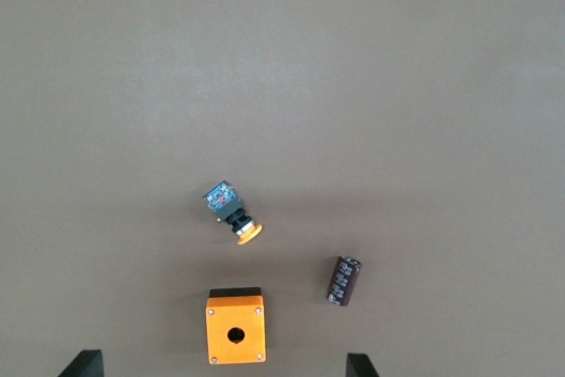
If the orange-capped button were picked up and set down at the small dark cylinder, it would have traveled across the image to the right.
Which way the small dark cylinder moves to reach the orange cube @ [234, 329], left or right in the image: left.
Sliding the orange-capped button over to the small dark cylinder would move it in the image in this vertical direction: down.
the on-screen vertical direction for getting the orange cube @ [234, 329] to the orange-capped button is up
